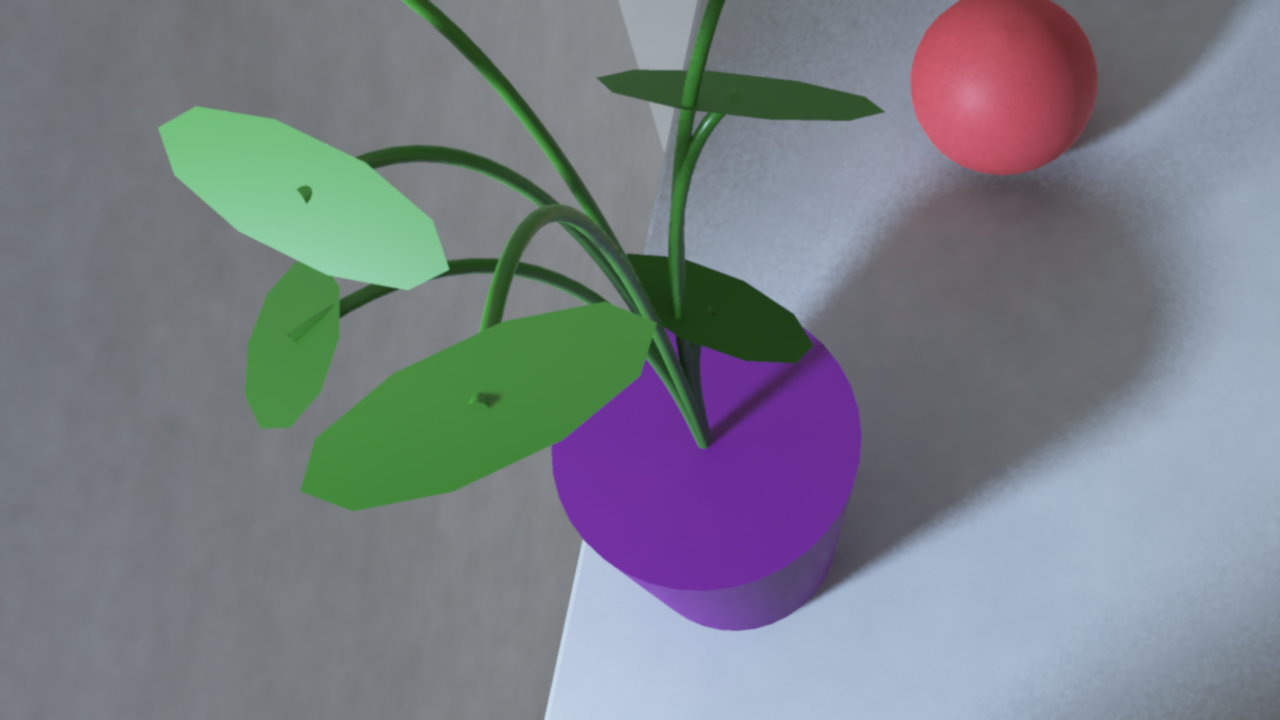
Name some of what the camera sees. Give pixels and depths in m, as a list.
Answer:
- ball (1004, 84): 0.840 m

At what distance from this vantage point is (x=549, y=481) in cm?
161.7

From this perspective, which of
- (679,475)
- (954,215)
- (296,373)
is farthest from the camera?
(954,215)

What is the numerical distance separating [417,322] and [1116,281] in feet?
1.692

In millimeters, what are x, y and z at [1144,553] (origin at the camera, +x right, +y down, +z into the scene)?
(172, 66, 830)

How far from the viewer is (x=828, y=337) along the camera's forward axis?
88.0cm

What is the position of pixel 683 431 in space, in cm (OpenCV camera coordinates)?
(1.4, 2.3, 77.6)

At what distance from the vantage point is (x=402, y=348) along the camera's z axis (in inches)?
50.31

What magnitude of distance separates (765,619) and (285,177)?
13.62 inches

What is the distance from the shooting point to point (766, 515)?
76.0cm

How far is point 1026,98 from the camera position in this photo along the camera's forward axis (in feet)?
2.759

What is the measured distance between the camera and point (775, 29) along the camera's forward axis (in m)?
0.935

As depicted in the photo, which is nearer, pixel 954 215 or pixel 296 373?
pixel 296 373

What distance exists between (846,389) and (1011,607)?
0.112 meters

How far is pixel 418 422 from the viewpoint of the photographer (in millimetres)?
469

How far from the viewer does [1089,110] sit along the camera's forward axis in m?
0.861

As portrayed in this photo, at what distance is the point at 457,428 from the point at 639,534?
0.982 ft

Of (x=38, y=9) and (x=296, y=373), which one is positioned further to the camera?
(x=38, y=9)
